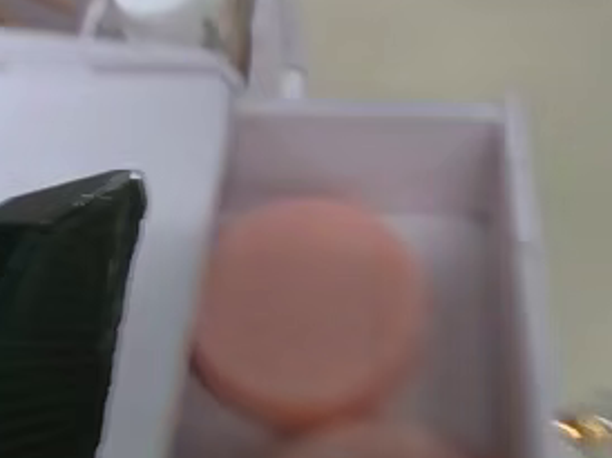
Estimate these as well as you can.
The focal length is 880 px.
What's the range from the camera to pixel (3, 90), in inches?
8.5 in

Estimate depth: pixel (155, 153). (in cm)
20.2 cm

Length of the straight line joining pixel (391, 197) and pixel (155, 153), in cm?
6.5 cm

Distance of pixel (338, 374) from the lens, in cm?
19.6 cm

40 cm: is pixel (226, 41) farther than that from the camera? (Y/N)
N

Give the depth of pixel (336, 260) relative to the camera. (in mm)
212 mm

